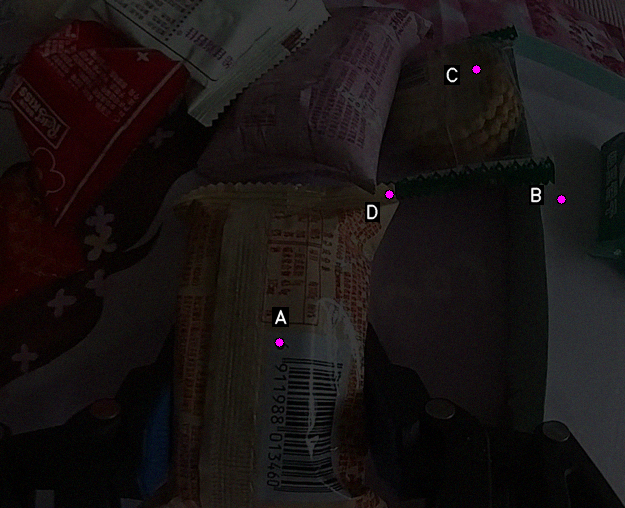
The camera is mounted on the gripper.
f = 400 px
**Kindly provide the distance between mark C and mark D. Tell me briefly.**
Somewhere around 6.8 cm.

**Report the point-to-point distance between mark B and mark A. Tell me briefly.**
About 13.9 cm, straight-line.

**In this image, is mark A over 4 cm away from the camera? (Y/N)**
Y

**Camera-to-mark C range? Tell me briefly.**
Around 13.0 cm.

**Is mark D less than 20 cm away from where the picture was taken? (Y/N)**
Y

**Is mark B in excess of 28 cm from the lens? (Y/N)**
N

